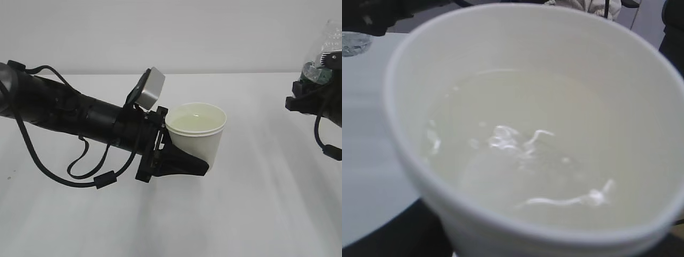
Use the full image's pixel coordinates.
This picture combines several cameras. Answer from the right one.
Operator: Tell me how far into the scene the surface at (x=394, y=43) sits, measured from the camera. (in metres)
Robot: 0.556
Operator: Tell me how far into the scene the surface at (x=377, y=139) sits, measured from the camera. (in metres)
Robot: 0.332
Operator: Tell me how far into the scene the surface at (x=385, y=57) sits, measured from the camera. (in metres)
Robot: 0.503
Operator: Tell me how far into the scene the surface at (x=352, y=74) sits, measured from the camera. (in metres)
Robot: 0.446
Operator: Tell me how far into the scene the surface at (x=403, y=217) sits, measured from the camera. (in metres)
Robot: 0.081
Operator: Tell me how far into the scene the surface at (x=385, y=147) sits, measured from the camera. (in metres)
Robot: 0.322
